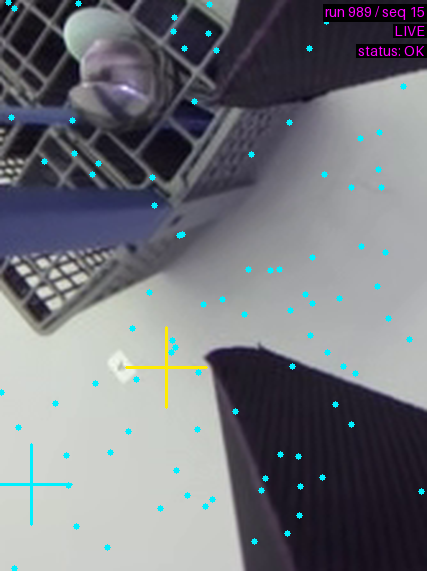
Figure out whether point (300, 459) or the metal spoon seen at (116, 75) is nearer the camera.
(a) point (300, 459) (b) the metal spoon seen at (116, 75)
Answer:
(a) point (300, 459)
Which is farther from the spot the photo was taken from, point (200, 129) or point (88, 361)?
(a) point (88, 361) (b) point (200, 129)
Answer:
(a) point (88, 361)
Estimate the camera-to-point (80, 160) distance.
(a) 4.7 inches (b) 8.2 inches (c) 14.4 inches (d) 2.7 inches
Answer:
(b) 8.2 inches
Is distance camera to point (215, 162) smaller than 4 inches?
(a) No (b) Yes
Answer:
(a) No
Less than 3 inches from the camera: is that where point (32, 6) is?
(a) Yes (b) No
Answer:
(b) No
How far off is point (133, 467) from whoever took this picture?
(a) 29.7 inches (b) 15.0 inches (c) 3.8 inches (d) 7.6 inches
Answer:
(b) 15.0 inches
